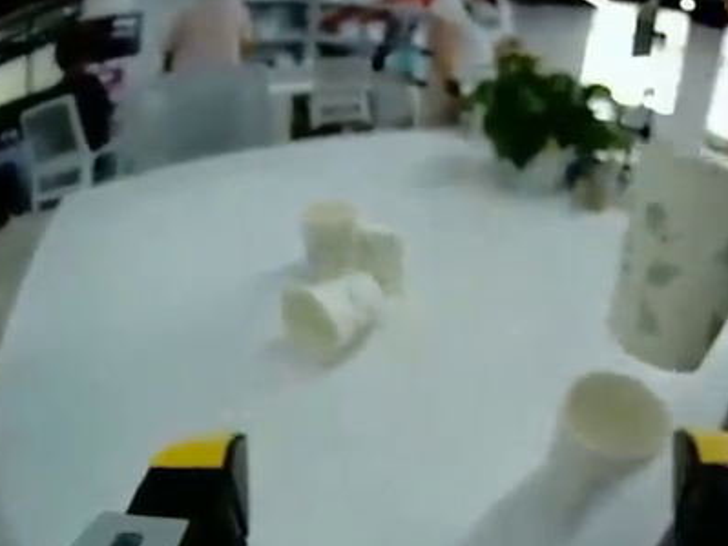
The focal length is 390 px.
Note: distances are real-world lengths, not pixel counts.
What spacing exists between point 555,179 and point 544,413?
64.9cm

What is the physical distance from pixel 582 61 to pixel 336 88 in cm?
433.3

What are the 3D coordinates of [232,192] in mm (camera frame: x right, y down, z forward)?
(-281, -164, 774)

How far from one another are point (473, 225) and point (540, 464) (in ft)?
1.475

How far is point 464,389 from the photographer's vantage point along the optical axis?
0.335m

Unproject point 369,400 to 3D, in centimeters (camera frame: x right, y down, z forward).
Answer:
(0.2, 11.1, 32.8)

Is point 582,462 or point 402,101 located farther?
point 402,101

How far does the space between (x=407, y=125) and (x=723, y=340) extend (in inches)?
94.96

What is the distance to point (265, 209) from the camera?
2.281 feet

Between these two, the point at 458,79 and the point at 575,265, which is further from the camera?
the point at 458,79

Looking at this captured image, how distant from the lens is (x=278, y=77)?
4547mm

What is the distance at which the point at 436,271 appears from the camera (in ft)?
1.670

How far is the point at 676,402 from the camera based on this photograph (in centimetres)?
28.3

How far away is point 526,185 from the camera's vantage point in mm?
812

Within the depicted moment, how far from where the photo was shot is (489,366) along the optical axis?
35.8cm

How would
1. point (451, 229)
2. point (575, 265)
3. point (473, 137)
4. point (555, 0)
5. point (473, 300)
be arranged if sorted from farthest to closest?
point (555, 0)
point (473, 137)
point (451, 229)
point (575, 265)
point (473, 300)

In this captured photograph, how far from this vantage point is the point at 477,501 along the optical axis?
23.8cm
